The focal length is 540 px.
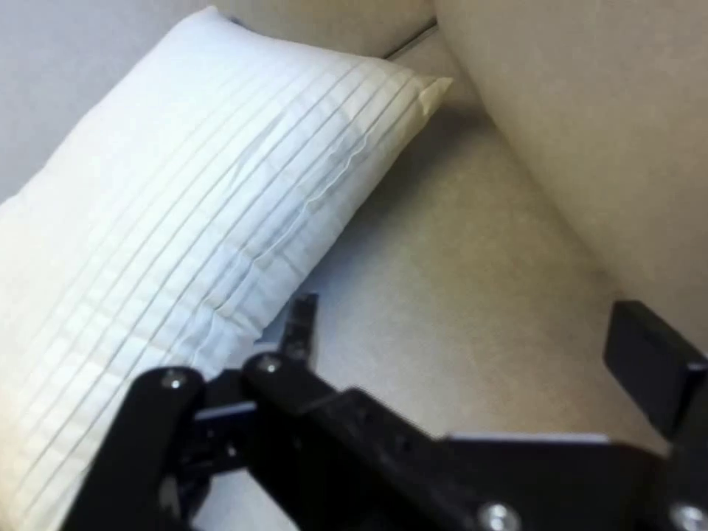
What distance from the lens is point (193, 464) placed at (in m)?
0.112

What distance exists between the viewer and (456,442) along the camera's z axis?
0.099 m

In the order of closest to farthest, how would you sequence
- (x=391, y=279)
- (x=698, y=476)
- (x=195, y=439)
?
(x=698, y=476) → (x=195, y=439) → (x=391, y=279)

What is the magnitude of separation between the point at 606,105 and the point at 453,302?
0.629 ft

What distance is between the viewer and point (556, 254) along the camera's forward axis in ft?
1.386

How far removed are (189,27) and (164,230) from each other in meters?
0.212

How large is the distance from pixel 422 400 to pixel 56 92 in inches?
21.17

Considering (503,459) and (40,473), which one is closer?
(503,459)

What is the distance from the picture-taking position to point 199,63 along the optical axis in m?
0.417

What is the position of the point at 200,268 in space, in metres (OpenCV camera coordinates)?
(-0.099, 0.002, 0.349)

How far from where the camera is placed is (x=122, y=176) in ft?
1.236

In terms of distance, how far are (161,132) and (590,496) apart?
0.372 m

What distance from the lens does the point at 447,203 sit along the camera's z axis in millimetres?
459

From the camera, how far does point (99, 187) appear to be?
0.379m

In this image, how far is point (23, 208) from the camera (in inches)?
16.00

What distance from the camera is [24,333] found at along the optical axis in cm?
34.8

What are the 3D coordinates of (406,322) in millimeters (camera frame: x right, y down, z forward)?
(43, 46, 439)

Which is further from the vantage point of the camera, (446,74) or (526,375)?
(446,74)

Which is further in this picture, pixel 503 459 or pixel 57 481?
pixel 57 481

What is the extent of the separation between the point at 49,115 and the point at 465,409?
1.809 feet

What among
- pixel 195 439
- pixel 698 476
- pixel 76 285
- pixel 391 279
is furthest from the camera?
pixel 391 279

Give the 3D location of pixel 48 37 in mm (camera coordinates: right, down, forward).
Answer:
(-369, -275, 651)

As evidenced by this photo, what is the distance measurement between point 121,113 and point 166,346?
0.641 ft
